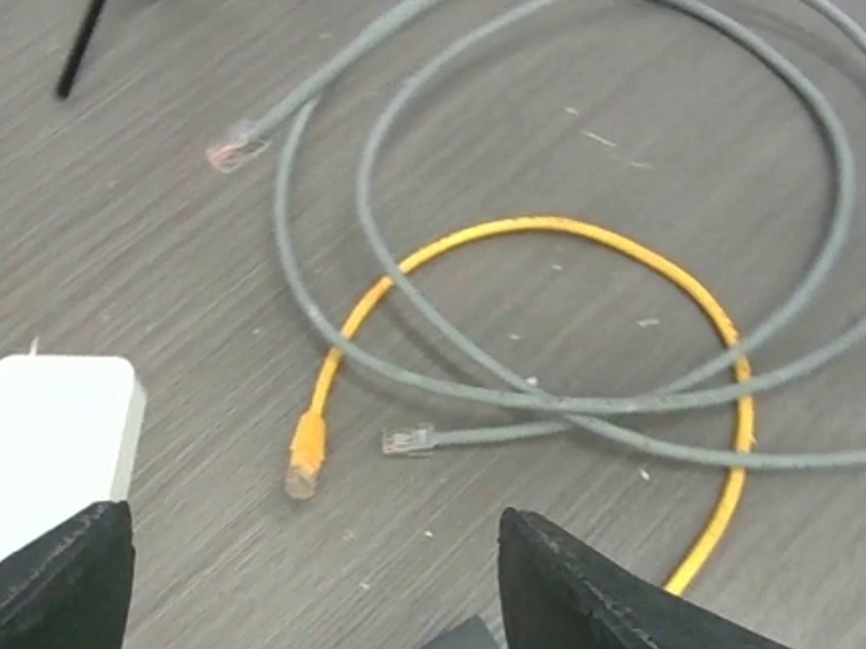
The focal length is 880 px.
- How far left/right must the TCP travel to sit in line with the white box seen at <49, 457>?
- 11.8 centimetres left to line up with the white box seen at <49, 457>.
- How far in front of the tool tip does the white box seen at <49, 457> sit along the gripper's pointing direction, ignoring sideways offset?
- Something like 15.2 centimetres.
